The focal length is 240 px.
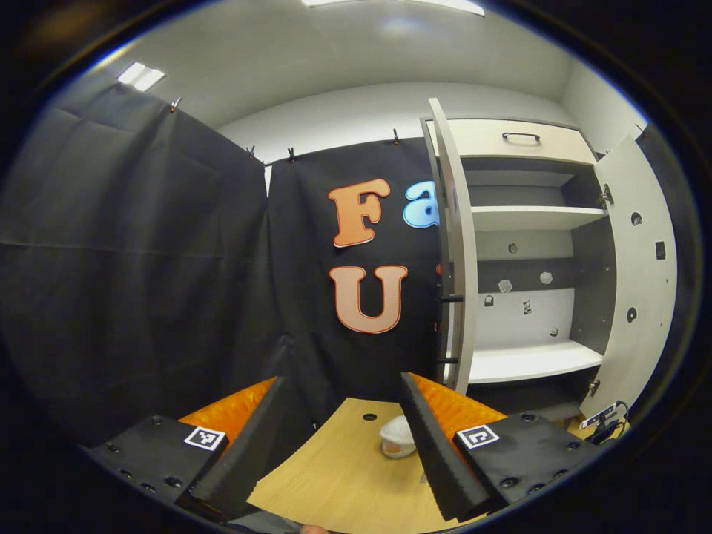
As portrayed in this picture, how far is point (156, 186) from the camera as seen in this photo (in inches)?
19.08

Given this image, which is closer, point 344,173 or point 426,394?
point 426,394

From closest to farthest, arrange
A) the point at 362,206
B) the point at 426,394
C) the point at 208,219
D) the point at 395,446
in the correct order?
1. the point at 426,394
2. the point at 395,446
3. the point at 208,219
4. the point at 362,206

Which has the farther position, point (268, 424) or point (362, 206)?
point (362, 206)

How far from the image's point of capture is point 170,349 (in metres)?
0.48

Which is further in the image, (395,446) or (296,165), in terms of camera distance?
(296,165)

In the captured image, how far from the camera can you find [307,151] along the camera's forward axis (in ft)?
3.87

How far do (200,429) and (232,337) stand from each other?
811 mm

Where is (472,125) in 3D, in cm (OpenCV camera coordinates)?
(31.5, -42.3, 46.8)

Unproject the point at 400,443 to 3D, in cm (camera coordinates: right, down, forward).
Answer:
(12.9, 52.4, 45.0)

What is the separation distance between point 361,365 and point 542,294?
2.776ft

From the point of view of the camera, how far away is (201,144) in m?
0.66

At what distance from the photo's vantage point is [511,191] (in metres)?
0.59

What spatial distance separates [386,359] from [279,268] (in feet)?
2.27

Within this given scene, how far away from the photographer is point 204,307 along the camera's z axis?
65.1 centimetres

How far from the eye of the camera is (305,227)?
1077mm

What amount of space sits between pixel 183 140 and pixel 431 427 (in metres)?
1.01

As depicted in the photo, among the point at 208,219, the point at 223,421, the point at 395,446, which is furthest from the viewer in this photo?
the point at 208,219

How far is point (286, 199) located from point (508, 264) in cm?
99.9

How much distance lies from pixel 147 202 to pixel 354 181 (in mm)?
830

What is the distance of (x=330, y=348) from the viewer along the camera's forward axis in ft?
3.47

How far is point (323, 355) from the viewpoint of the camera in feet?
3.52

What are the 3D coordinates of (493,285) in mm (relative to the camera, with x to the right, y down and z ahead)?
(432, 65, 653)
